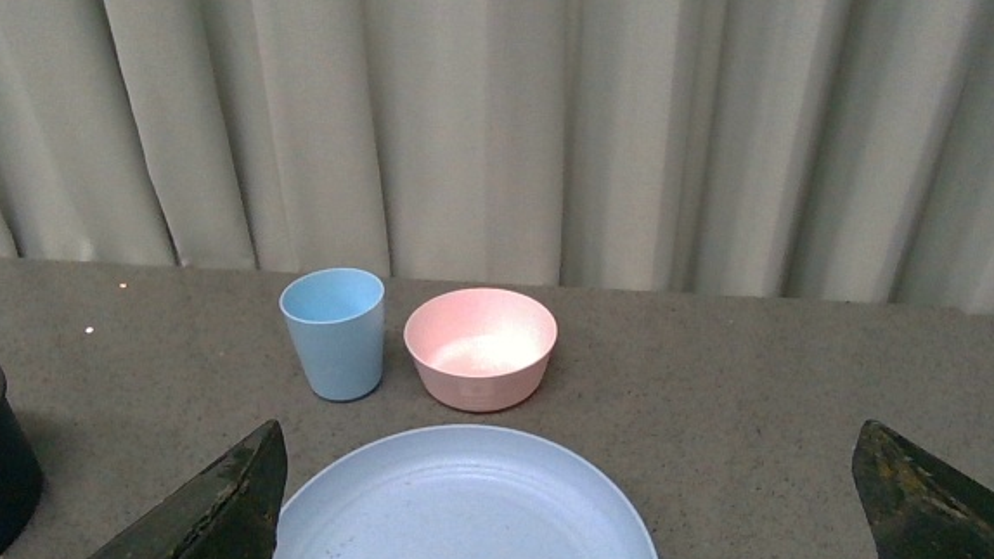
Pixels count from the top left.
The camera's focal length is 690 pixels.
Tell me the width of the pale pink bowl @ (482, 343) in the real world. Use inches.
Just about 4.4 in.
